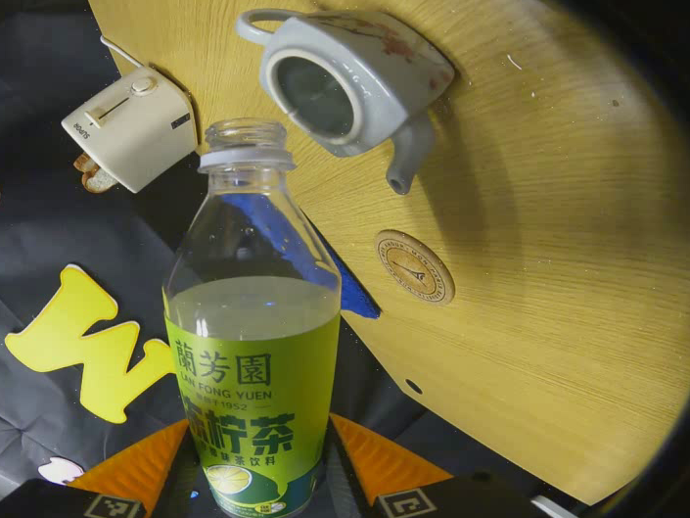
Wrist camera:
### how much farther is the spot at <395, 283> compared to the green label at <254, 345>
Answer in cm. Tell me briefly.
30.1cm.

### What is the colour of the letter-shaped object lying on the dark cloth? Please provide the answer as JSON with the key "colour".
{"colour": "yellow"}

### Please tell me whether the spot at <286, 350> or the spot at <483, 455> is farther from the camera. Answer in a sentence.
The spot at <483, 455> is further.

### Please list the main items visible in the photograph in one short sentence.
The photograph shows a bottle, a teapot, a toaster with bread, a round coaster, a letter-shaped object and gripper fingers on a wooden surface and dark cloth.

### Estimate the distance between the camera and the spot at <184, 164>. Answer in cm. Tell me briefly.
49.6cm from the camera.

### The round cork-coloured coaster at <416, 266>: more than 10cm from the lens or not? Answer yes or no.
Yes

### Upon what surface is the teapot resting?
On the wooden tabletop.

